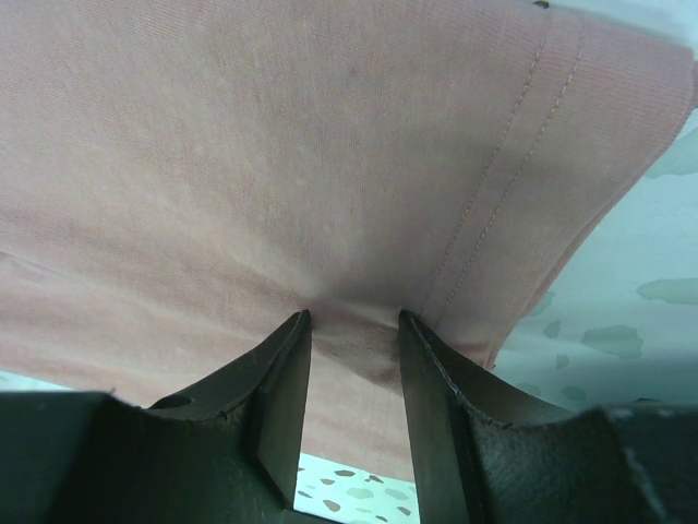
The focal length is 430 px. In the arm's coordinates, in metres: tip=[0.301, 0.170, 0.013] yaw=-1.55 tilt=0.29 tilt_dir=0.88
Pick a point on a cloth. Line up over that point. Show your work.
Cloth: at (221, 168)
Where the gripper would land: (353, 320)
Error right in the picture ~ -0.037 m
Error up in the picture ~ 0.053 m
Picture right, in the arm's axes = (cos(yaw), sin(yaw)) = (cos(-1.55), sin(-1.55)) = (0.021, -1.000)
Picture up, in the arm's axes = (-sin(yaw), cos(yaw)) = (1.000, 0.021)
Move = error right * picture right + error up * picture up = -0.037 * (0.021, -1.000) + 0.053 * (1.000, 0.021) = (0.052, 0.038) m
Goal = tip + move = (0.301, 0.170) + (0.052, 0.038) = (0.353, 0.208) m
Distance to move = sqrt(0.052**2 + 0.038**2) = 0.064 m
Lined up already (within 0.02 m)? 0.064 >= 0.02, so no
